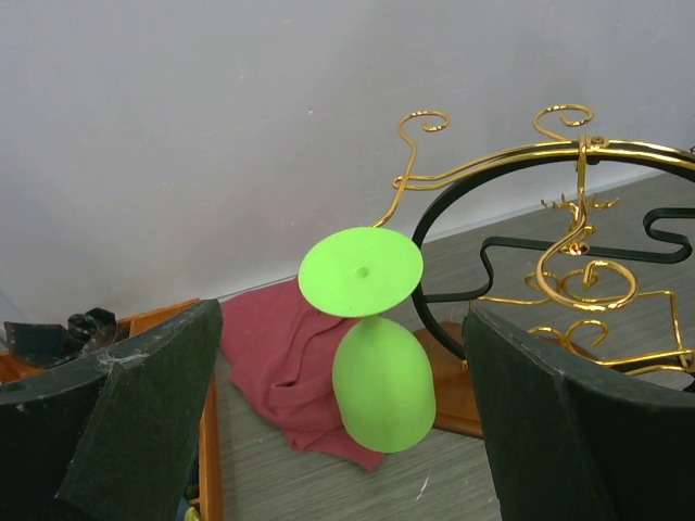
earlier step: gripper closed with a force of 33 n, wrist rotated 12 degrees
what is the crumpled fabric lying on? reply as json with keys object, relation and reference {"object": "dark red cloth", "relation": "on", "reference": "grey wood-look surface"}
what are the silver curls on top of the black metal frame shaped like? the curls are actually gold, not silver, and they're shaped like little spirals.
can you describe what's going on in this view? two dark gripper fingers reach in from the bottom corners, with a bright green object that has a round flat top between them. behind it there's a crumpled dark red cloth on a grey wood-look surface, plus a gold and black metal frame with curly wire decorations on the right. an orange-brown wooden box edge shows on the left, and a plain pale grey wall fills the background.
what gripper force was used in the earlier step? 33 n
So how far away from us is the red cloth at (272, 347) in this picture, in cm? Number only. 51.2
